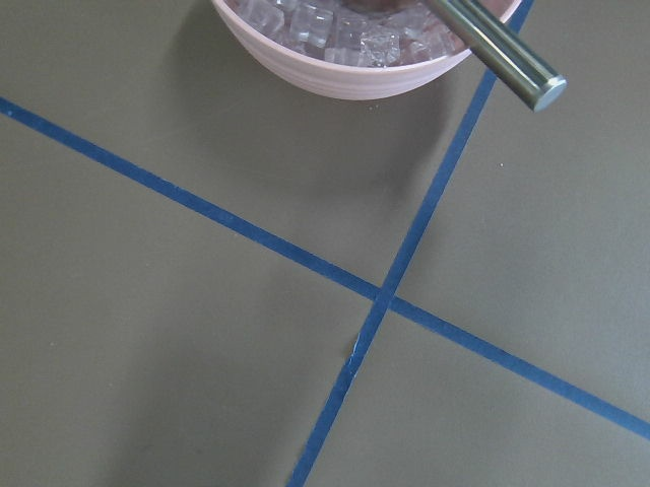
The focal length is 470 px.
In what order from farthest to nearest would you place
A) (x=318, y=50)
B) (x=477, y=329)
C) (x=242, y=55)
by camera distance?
(x=242, y=55) > (x=477, y=329) > (x=318, y=50)

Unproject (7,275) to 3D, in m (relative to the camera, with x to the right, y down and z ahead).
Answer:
(-0.207, 0.022, 0.304)

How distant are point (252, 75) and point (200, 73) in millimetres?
37

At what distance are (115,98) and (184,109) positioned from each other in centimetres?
4.8

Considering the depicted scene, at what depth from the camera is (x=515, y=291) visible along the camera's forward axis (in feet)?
1.053

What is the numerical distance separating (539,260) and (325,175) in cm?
16.0

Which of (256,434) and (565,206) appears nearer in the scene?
(256,434)

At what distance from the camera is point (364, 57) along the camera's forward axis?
282 millimetres

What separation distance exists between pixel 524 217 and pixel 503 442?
15.2cm

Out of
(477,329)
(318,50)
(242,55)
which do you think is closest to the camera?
(318,50)

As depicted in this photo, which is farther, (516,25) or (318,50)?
(516,25)

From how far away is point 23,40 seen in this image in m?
0.331

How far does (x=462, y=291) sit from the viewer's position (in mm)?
319

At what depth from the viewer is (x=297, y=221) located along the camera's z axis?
0.320m

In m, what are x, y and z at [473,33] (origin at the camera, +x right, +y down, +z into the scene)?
(0.072, -0.102, 0.229)

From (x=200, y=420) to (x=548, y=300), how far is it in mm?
244

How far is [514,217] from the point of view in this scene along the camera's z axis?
0.329 m

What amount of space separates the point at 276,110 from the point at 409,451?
0.809ft

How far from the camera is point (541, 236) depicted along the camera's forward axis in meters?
0.328

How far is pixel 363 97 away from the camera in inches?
11.12

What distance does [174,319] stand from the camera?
305mm

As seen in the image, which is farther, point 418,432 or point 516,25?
point 516,25

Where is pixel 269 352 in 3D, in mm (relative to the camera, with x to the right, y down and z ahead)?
(-37, 72, 305)
